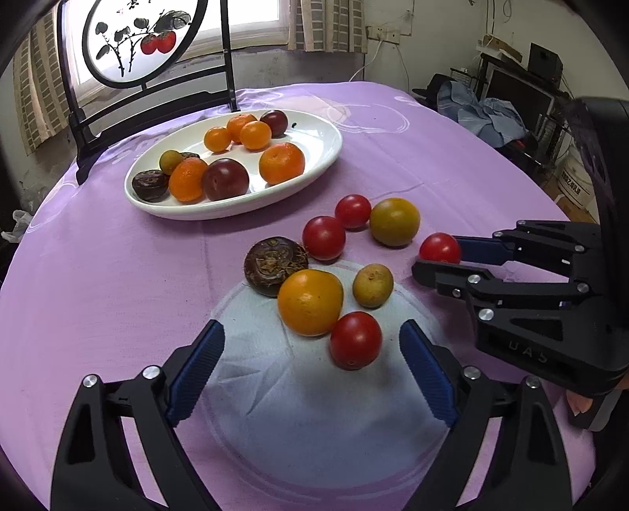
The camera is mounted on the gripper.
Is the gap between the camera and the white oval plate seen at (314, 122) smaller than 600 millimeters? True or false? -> true
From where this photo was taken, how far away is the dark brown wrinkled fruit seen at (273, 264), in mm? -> 148
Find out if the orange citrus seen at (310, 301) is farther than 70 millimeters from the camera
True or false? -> true
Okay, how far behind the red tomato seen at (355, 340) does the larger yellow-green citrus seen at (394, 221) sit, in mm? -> 53
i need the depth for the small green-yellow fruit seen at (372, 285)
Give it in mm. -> 137
